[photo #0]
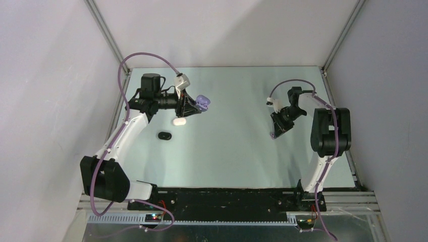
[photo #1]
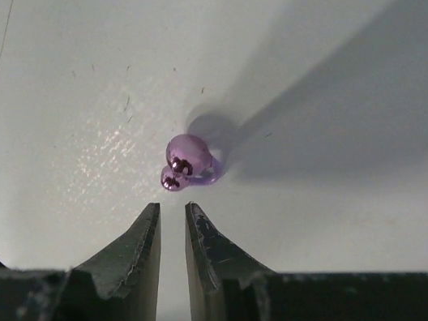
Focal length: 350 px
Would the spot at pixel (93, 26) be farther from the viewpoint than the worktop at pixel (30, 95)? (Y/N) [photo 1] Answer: N
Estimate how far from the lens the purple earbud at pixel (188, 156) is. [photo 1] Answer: The z-distance from the camera to the purple earbud at pixel (188, 156) is 14.2 centimeters.
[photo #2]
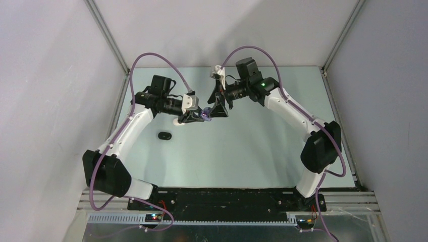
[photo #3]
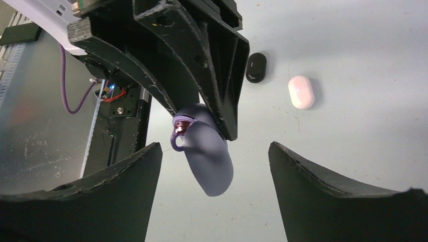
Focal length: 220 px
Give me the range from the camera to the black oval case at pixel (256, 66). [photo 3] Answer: The camera's distance to the black oval case at pixel (256, 66) comes out to 43.0 centimeters.
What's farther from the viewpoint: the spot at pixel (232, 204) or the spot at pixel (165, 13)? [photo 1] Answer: Comparing the spot at pixel (165, 13) and the spot at pixel (232, 204), the more distant object is the spot at pixel (232, 204).
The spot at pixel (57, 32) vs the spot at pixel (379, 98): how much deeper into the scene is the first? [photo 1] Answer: Depth-wise, the spot at pixel (57, 32) exceeds the spot at pixel (379, 98) by 2.6 centimeters.
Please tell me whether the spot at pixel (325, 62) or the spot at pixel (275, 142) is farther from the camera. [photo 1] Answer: Of the spot at pixel (325, 62) and the spot at pixel (275, 142), the one farther from the camera is the spot at pixel (275, 142).
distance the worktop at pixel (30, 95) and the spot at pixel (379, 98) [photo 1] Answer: Straight-line distance, the worktop at pixel (30, 95) to the spot at pixel (379, 98): 15.6 centimeters.
